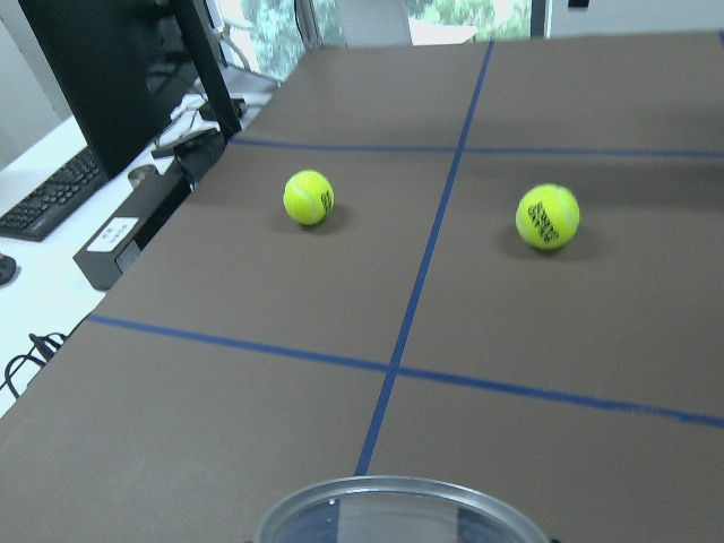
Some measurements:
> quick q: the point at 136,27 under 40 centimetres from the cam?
no
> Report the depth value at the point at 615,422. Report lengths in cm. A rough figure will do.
45
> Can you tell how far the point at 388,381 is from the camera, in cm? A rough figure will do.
52
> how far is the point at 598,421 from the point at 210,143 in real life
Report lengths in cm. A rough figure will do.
90
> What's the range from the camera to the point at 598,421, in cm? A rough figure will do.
46
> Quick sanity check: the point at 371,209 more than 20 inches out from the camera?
yes
